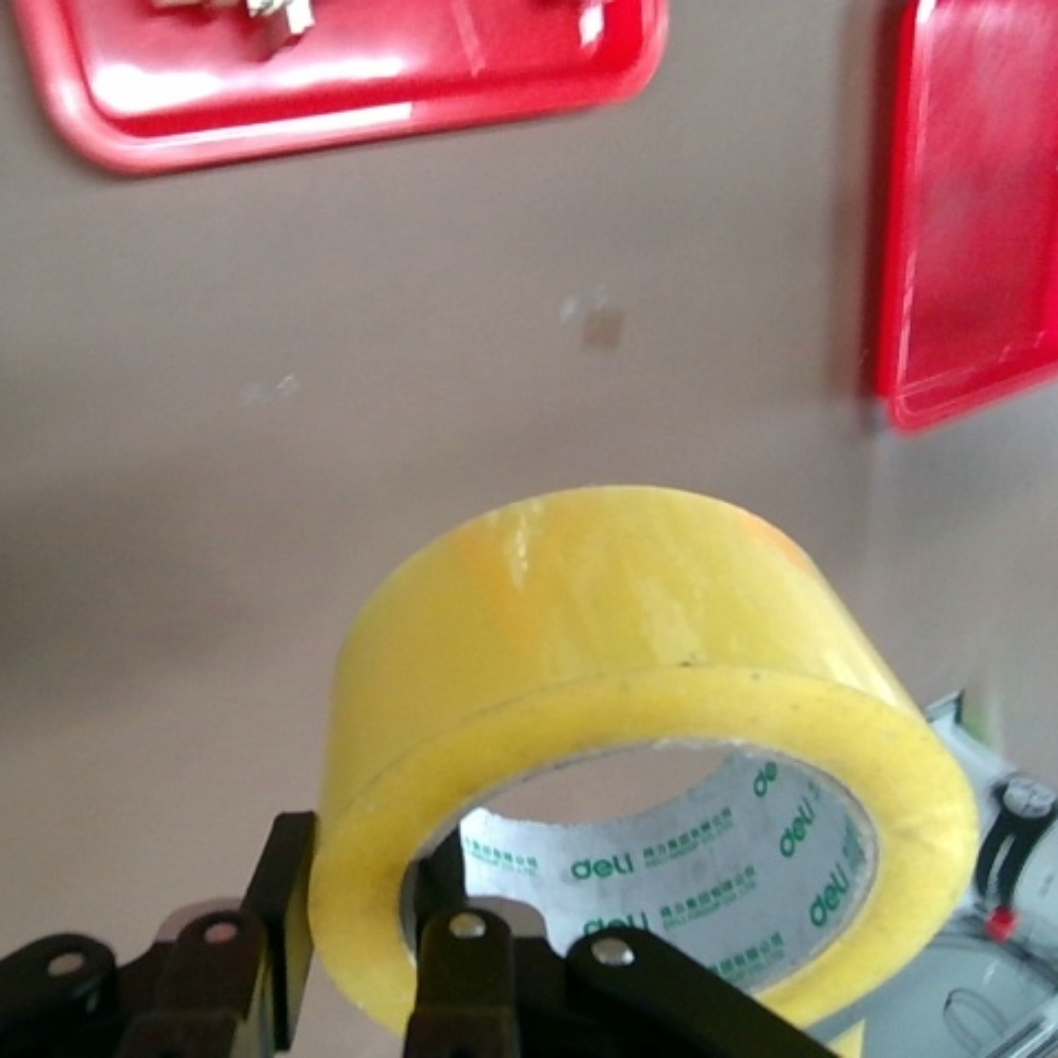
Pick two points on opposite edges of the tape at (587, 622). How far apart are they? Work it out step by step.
True size ≈ 9.4 cm
Opposite edges: (327, 762), (946, 752)
Apparent size = √((946 - 327)² + (762 - 752)²) = 619 px
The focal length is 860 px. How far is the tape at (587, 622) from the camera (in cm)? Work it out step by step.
Depth = focal length × true size / apparent size = 860 × 9.4 / 619 = 13.1 cm
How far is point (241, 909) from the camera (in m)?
0.12
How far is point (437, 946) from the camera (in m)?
0.11
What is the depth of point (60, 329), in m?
0.42
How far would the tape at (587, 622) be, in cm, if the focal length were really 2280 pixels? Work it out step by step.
Depth = focal length × true size / apparent size = 2280 × 9.4 / 619 = 34.6 cm
